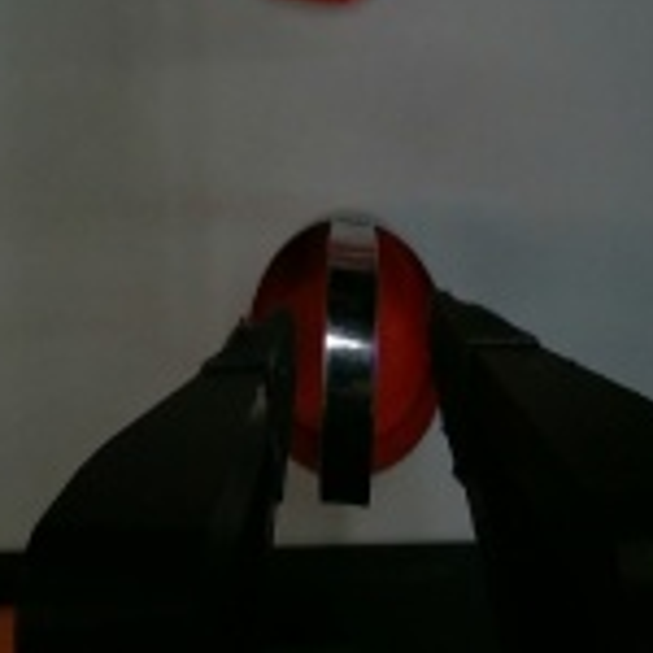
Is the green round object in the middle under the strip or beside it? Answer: Under it, but it's red, not green.
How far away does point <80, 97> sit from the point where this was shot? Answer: 214 mm
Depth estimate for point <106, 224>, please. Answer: 217 mm
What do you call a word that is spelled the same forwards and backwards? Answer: A word spelled the same in both directions is called a palindrome.
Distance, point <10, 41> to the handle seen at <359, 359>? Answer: 144 mm
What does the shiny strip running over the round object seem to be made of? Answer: The shiny strip seems to be made of metal.
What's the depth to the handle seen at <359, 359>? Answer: 154 mm
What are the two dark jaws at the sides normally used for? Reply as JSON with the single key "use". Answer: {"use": "gripping and holding objects"}
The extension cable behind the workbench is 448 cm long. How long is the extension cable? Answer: The extension cable is 448 cm long.
